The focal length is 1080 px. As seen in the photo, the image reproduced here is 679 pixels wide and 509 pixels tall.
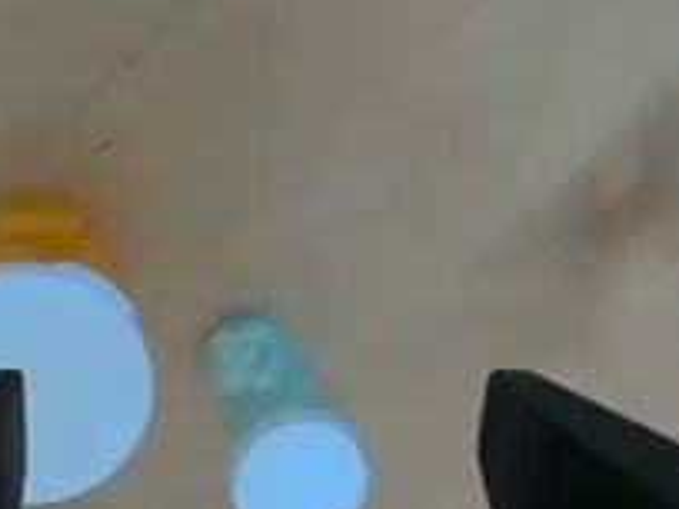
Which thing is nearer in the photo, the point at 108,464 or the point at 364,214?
the point at 108,464

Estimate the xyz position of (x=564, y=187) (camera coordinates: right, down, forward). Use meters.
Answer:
(0.053, -0.016, 0.275)

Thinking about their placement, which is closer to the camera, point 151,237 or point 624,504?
point 624,504

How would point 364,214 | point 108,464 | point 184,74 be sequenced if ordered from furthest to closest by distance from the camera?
point 364,214, point 184,74, point 108,464

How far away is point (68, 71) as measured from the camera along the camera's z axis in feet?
0.770

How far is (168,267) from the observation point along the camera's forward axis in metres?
0.256

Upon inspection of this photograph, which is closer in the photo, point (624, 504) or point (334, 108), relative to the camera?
point (624, 504)

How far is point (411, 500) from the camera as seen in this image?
29.5cm

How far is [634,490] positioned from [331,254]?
18.7 centimetres

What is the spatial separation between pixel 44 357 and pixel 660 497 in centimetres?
13.3

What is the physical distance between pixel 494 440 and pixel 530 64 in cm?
17.2

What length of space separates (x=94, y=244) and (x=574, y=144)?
118mm

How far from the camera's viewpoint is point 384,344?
10.92 inches

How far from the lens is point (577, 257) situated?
28.2 centimetres

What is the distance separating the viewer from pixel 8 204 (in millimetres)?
240

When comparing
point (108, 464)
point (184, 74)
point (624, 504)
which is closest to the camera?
point (624, 504)

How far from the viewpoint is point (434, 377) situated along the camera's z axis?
284 mm

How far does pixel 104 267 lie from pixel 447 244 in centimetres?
8.5

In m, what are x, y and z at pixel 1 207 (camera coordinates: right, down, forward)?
(-0.078, -0.011, 0.240)

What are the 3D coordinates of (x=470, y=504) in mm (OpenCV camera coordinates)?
(34, 67, 300)

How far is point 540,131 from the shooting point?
0.268 metres

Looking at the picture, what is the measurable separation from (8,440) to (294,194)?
6.71 inches

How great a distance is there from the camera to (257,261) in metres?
0.261
